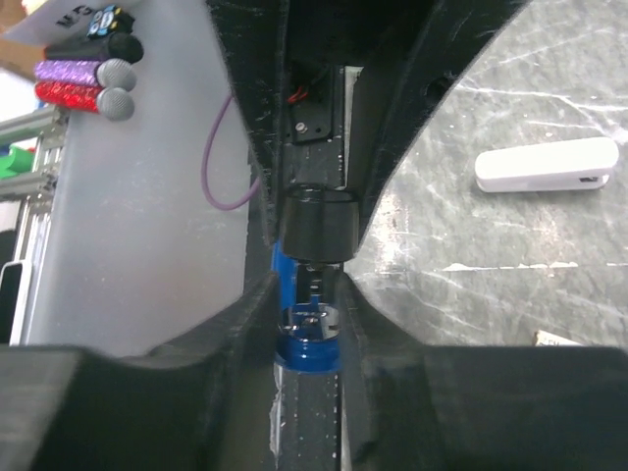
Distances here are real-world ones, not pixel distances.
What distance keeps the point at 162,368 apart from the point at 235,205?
445 mm

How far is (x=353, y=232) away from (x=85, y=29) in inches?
29.23

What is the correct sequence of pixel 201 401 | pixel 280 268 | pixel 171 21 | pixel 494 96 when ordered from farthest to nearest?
pixel 171 21
pixel 494 96
pixel 280 268
pixel 201 401

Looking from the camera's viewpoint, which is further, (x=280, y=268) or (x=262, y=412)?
(x=280, y=268)

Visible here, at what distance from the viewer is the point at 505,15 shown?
0.089m

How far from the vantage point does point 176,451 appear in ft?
0.175

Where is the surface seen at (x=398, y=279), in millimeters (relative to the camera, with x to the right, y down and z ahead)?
(78, 46, 386)

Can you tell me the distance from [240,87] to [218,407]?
8.4 cm

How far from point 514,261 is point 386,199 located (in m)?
0.138

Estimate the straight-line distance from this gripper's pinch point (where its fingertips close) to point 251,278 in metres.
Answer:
0.308

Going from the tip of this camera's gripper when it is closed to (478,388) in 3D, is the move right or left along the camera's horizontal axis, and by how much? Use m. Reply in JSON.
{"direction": "right", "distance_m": 0.018}

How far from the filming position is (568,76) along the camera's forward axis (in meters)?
0.366

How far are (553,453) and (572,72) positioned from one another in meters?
0.440

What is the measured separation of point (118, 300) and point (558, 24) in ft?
2.013

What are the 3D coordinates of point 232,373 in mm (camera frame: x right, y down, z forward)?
(-16, 26, 70)

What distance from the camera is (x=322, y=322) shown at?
0.469ft

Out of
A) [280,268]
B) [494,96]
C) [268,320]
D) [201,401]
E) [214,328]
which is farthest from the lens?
[494,96]

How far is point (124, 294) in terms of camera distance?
52.3cm

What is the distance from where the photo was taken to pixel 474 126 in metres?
0.391

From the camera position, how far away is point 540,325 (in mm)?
330

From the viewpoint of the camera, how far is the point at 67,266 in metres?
0.582

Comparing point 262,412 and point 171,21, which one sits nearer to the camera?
point 262,412

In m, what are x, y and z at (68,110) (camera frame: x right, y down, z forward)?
(-0.440, -0.214, 0.664)

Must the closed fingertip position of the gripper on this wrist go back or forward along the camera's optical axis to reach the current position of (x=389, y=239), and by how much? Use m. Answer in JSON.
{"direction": "forward", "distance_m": 0.250}

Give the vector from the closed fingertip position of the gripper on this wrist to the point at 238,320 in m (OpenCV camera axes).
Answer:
(-0.015, 0.003, -0.054)

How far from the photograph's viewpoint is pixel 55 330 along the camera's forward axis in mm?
562
